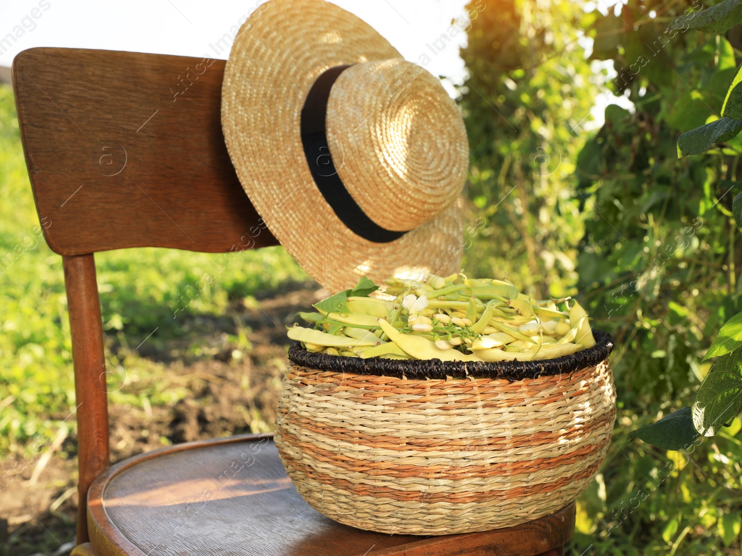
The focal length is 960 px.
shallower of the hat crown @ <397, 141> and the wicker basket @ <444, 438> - the wicker basket
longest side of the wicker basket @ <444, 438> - 251 millimetres
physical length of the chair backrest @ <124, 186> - 469 millimetres
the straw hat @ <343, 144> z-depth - 991 millimetres
